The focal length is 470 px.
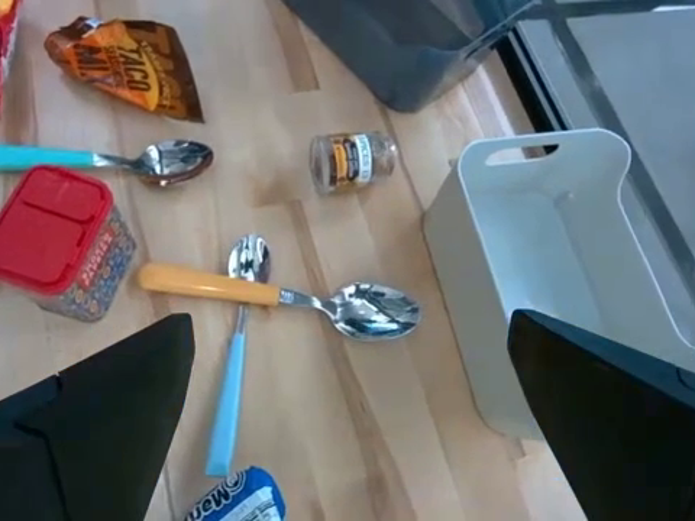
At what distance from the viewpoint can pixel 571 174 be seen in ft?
1.222

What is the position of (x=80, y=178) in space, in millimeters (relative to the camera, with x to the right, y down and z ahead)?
(-142, -44, 242)

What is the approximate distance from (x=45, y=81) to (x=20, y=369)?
0.216 metres

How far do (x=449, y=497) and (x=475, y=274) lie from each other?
0.482 feet

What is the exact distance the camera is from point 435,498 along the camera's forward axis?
310mm

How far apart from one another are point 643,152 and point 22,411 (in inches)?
76.99

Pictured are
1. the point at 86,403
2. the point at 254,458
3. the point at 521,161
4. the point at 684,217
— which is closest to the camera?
the point at 86,403

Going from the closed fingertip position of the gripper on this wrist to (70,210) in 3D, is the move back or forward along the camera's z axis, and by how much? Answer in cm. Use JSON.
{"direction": "forward", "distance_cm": 12.6}

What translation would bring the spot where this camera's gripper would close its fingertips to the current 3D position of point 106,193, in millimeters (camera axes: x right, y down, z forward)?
(-133, -54, 134)

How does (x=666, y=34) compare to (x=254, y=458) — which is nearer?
(x=254, y=458)

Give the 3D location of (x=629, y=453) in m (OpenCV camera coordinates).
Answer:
(0.044, 0.030, 0.076)

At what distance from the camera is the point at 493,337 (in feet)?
0.961

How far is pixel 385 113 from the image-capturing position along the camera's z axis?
1.328 feet

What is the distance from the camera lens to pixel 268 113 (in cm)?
37.8

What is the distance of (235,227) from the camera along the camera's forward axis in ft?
1.114

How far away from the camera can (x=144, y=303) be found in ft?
1.008

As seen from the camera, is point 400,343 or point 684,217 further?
point 684,217

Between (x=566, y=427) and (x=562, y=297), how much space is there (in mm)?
315

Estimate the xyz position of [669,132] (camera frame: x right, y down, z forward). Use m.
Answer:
(1.139, -0.454, 1.724)

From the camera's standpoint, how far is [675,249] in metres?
1.545

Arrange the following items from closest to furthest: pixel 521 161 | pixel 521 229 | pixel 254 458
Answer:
pixel 254 458
pixel 521 161
pixel 521 229

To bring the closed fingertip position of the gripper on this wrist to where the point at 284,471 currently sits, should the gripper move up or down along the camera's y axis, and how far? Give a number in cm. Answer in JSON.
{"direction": "down", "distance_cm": 11.4}

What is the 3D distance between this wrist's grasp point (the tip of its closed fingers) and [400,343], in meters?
0.236

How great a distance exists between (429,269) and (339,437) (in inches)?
5.49

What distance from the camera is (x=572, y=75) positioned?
1.710m

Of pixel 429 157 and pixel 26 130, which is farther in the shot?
pixel 429 157
